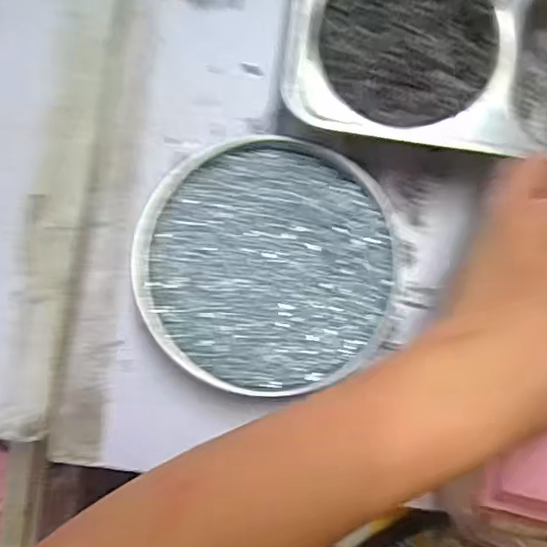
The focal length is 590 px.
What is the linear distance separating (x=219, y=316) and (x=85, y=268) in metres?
0.083

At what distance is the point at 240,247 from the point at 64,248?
0.096 metres

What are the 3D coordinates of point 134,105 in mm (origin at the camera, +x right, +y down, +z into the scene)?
(-79, -95, 356)

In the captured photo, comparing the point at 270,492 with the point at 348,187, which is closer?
the point at 270,492

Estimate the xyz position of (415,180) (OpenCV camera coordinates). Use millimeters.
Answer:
(82, -52, 341)

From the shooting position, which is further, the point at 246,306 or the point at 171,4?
the point at 171,4

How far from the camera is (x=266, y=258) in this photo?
0.325m

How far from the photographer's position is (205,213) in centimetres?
32.5

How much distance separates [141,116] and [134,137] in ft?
0.043

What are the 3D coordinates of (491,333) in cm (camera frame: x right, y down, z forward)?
(8.7, 2.4, 22.7)

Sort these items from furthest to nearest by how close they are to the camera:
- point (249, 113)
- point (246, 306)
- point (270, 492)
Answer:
point (249, 113) → point (246, 306) → point (270, 492)

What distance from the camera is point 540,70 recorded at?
1.138 feet

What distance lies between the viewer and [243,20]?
1.194 feet

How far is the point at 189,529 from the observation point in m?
0.216

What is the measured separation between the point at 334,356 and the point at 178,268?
9.6 cm

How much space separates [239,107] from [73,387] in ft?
0.605

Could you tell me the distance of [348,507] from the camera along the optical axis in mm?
213

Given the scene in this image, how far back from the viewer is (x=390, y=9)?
32.4 centimetres

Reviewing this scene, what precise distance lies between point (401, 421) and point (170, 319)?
0.468ft

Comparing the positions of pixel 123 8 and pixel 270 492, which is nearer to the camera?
pixel 270 492

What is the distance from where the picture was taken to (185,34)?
0.363 metres

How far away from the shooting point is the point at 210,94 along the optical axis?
0.358 metres

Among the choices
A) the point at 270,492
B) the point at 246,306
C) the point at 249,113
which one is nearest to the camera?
the point at 270,492
